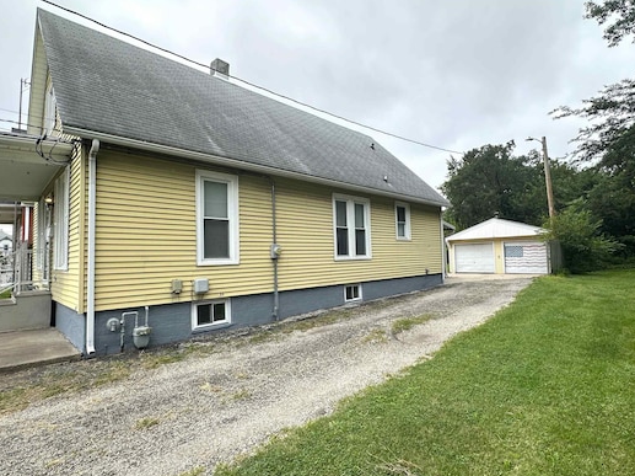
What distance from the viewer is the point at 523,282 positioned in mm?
14570

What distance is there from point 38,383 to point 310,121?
38.2 ft

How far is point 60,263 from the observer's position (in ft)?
22.3

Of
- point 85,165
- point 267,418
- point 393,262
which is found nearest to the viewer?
point 267,418

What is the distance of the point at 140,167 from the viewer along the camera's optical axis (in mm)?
5940

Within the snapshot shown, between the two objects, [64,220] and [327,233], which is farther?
[327,233]

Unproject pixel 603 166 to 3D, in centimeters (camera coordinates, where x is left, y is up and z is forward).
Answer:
(-852, 214, 1054)

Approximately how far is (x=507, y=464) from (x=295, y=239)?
21.4 feet

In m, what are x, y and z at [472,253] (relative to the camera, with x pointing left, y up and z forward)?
(-10.04, -1.02, 22.82)

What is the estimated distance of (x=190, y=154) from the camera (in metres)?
6.25

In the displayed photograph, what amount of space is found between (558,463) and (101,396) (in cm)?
440

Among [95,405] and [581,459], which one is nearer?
[581,459]

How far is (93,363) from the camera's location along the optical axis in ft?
16.5

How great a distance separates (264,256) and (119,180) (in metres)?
3.28

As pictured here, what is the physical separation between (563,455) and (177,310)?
5.71m

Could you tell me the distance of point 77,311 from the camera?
5.34 m

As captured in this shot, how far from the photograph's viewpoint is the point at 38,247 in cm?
955

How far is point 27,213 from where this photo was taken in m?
11.9

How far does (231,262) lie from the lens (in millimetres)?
7076

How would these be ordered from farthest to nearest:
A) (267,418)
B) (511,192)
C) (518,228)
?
(511,192), (518,228), (267,418)

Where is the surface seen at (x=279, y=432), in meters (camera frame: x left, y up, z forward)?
(0.34, -1.69, 3.01)

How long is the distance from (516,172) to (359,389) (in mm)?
37175

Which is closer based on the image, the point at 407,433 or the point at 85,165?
the point at 407,433
